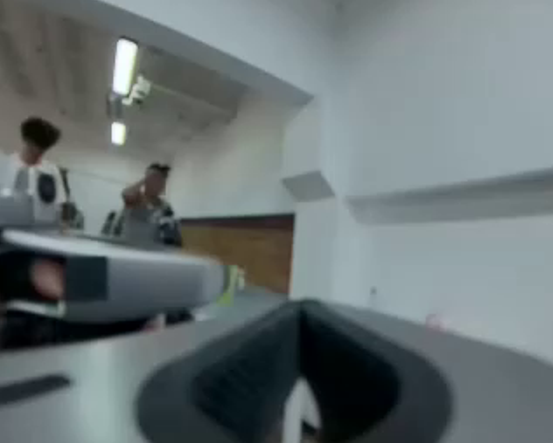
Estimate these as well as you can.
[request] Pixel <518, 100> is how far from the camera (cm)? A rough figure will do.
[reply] I'd say 68 centimeters.
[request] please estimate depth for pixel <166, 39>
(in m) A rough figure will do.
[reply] I'd estimate 1.02 meters.
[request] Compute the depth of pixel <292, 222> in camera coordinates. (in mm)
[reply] Pixel <292, 222> sits about 2181 millimeters away.
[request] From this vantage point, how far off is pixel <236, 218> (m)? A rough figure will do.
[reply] The camera is 3.09 meters from pixel <236, 218>.
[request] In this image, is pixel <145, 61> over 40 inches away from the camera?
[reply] Yes
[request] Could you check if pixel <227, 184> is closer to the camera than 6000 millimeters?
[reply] Yes
